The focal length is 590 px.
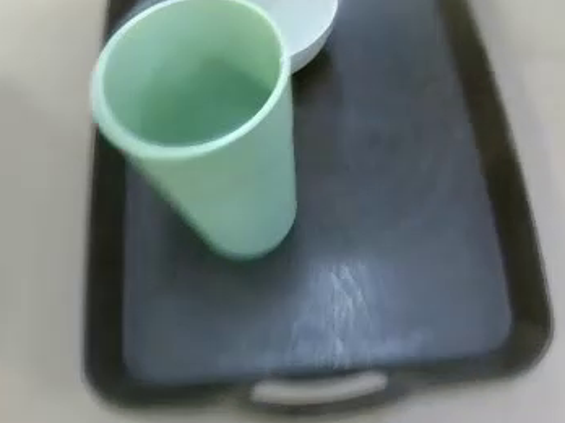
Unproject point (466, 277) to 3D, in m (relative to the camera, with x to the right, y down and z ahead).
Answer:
(0.118, 0.041, 0.362)

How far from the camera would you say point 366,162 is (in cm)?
40.0

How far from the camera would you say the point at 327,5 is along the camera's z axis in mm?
401

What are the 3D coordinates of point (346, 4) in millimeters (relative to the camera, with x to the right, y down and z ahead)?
(54, -168, 458)

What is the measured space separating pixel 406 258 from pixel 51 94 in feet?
1.022

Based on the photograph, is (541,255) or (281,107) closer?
(281,107)

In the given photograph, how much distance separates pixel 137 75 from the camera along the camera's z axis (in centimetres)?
27.7

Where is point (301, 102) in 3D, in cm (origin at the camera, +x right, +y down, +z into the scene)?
(1.4, -7.9, 42.3)

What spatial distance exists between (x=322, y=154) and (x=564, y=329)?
0.201 meters

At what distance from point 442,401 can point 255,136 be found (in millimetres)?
207

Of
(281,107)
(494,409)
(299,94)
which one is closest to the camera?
(281,107)

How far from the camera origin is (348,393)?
342 millimetres

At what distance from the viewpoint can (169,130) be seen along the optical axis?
0.319 m

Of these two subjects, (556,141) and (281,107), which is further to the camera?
(556,141)

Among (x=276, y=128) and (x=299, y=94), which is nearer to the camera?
(x=276, y=128)

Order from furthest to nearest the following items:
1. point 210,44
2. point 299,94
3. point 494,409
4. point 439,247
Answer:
1. point 299,94
2. point 439,247
3. point 494,409
4. point 210,44

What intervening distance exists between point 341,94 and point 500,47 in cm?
13.9

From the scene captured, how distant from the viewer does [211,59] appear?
0.295 metres

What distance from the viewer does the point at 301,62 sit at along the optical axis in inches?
15.74

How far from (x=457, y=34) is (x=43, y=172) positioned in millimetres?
335

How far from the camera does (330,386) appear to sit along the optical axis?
34.5cm

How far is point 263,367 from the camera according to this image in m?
0.353

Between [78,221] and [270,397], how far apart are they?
0.188m
